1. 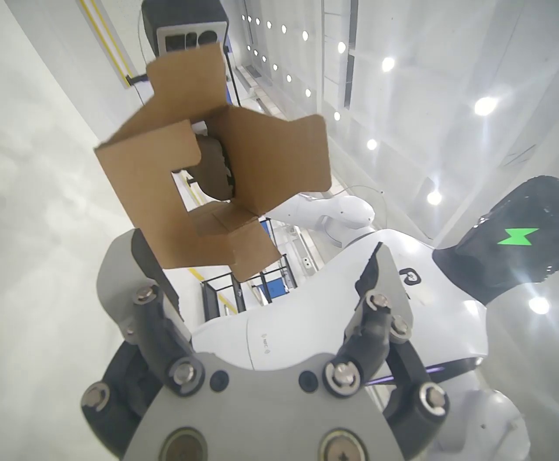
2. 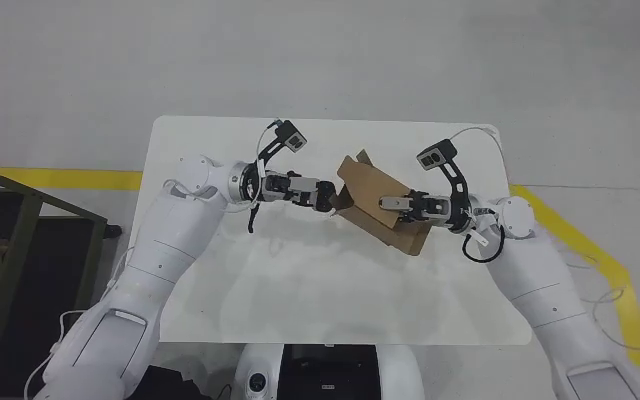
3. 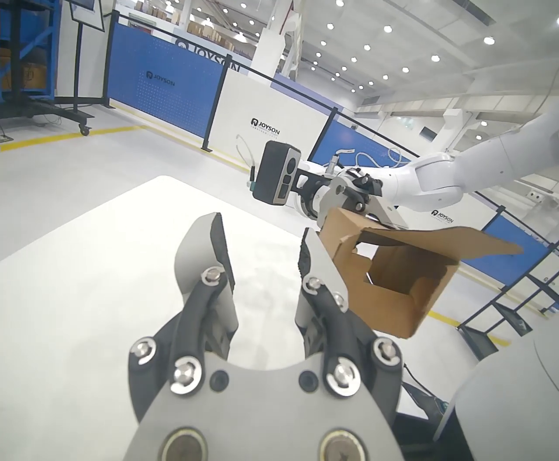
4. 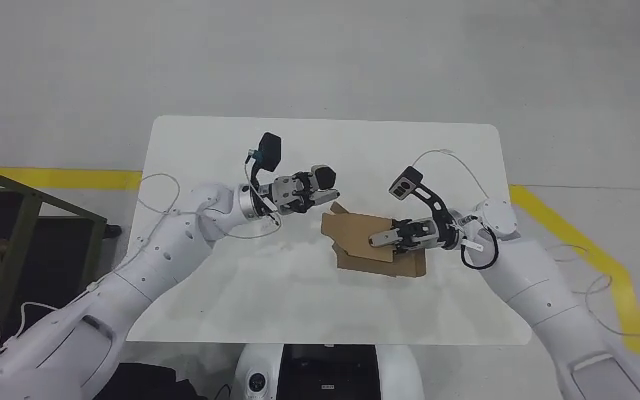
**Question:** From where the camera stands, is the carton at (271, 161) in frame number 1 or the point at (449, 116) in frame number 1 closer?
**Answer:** The carton at (271, 161) in frame number 1 is closest.

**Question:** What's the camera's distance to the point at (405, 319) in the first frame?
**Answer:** 8 centimeters, roughly.

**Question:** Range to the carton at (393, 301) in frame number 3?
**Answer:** Looks like 17 centimeters.

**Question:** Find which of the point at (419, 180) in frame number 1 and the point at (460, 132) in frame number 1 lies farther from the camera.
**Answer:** It would be the point at (419, 180) in frame number 1.

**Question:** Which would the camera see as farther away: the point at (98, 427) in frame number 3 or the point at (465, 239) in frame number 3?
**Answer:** The farther one is the point at (98, 427) in frame number 3.

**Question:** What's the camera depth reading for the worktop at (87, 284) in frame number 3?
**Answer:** It's roughly 28 centimeters from the lens.

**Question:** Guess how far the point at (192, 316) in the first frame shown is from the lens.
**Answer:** Roughly 203 centimeters.

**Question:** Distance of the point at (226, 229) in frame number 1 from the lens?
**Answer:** I'd say 15 centimeters.

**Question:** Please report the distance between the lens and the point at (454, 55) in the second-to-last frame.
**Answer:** The depth is 366 centimeters.

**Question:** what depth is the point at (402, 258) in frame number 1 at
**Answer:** I'd say 37 centimeters.

